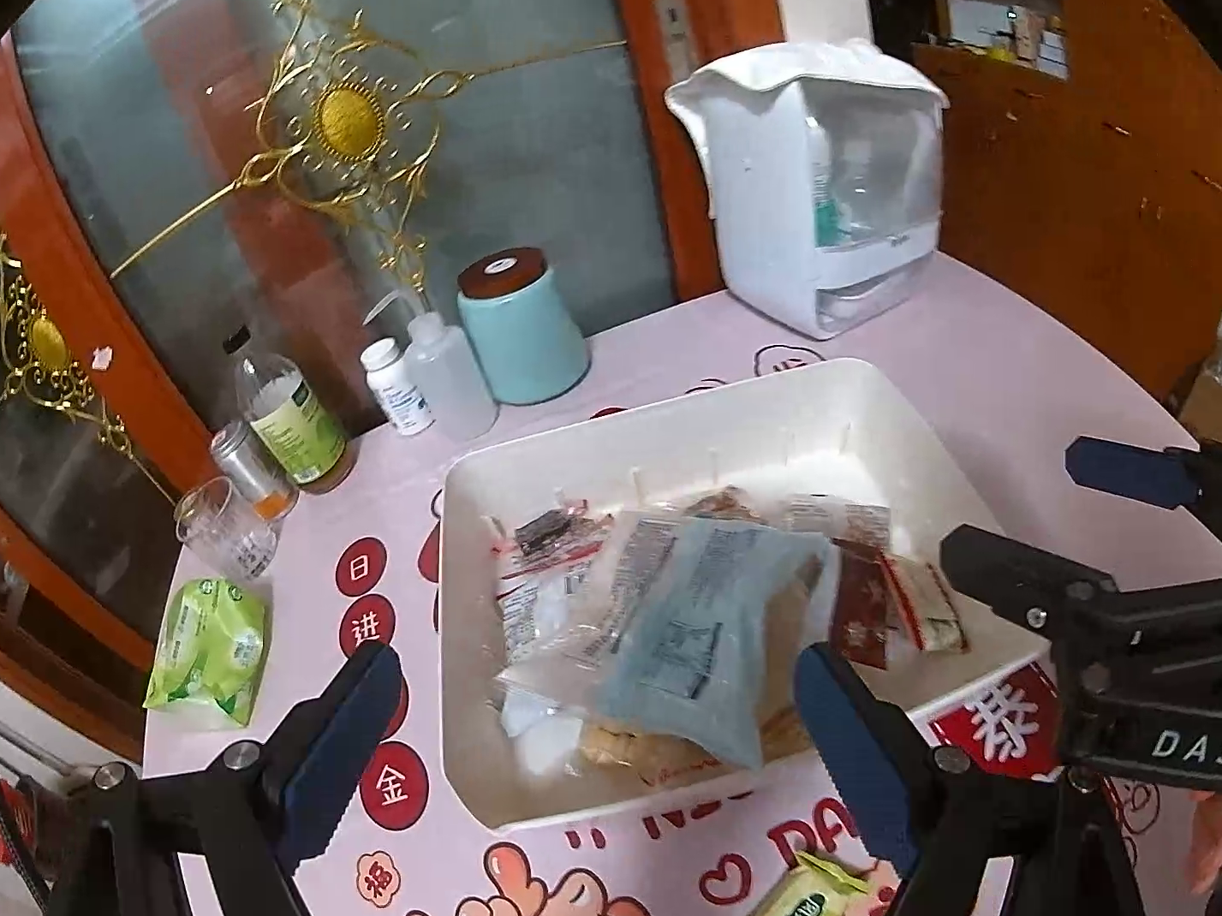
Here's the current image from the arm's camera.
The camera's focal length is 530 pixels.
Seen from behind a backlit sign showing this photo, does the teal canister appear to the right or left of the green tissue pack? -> left
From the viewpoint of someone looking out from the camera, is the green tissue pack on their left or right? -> left
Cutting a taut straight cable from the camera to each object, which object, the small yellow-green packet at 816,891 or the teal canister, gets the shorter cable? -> the small yellow-green packet
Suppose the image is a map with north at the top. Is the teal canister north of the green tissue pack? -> yes
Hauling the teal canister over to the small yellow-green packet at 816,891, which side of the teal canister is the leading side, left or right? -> right
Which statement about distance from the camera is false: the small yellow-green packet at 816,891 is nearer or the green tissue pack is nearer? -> the green tissue pack is nearer
